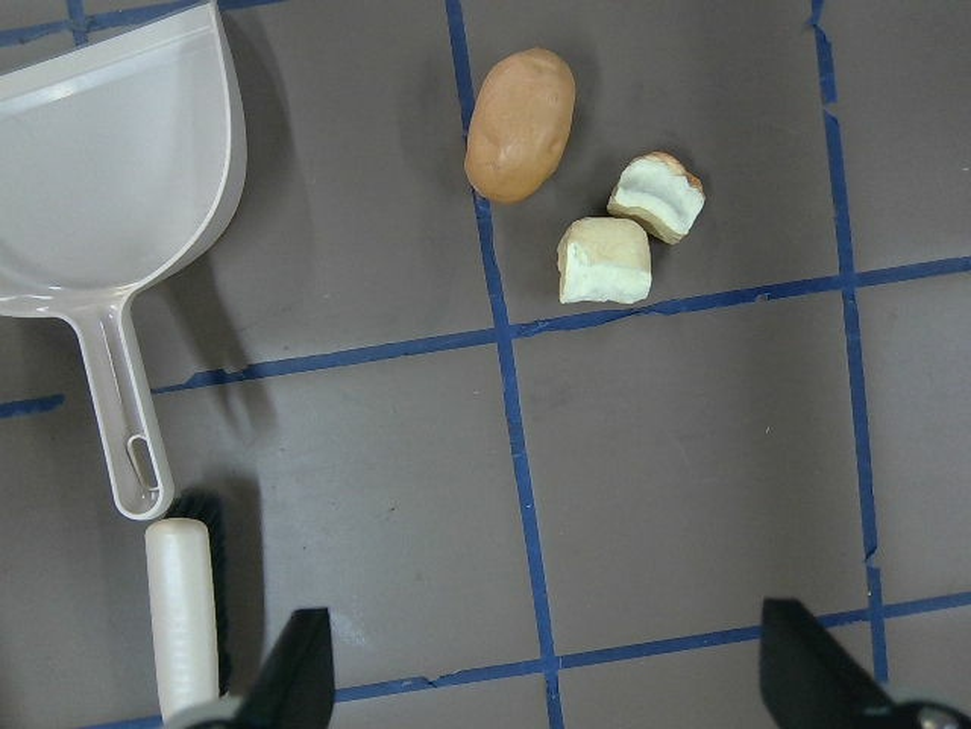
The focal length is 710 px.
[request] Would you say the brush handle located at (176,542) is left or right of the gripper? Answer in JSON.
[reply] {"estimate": "left"}
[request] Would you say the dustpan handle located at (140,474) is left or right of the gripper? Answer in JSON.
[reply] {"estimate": "left"}
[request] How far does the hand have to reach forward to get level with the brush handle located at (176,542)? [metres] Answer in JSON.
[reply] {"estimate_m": 0.263}
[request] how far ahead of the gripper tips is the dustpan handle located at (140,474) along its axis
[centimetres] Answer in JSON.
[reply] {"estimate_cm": 23.8}
